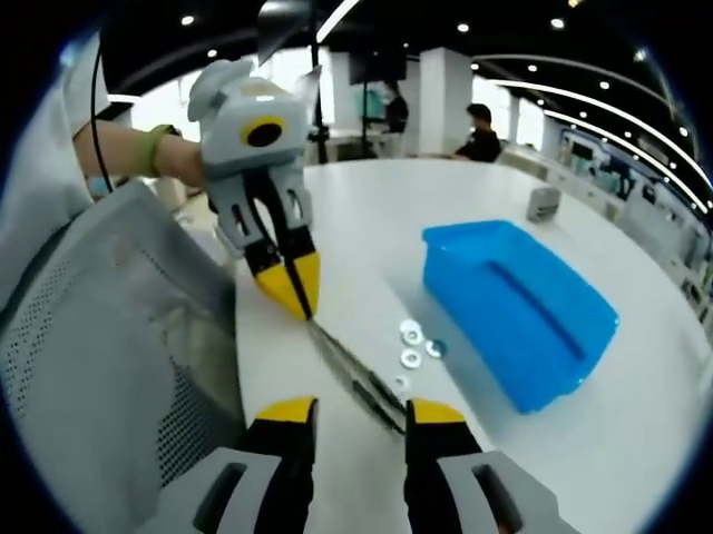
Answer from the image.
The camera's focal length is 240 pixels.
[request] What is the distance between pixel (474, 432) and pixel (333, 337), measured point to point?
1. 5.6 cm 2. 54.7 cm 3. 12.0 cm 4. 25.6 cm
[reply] 3
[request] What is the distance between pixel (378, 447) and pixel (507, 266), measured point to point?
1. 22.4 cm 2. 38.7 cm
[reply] 1
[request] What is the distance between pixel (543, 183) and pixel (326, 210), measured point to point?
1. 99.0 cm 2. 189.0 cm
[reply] 1
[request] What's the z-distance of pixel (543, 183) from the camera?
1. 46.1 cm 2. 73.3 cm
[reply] 2
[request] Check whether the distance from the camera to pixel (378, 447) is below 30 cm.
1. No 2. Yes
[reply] 2
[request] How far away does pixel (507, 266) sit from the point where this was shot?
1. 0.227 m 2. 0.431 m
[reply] 1
